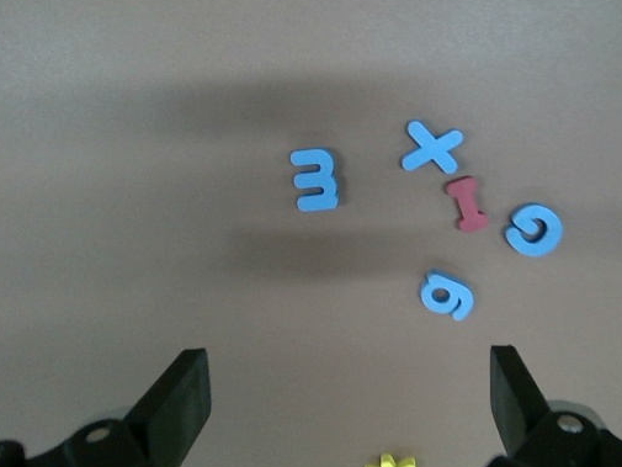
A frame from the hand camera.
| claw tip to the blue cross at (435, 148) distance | 14 centimeters |
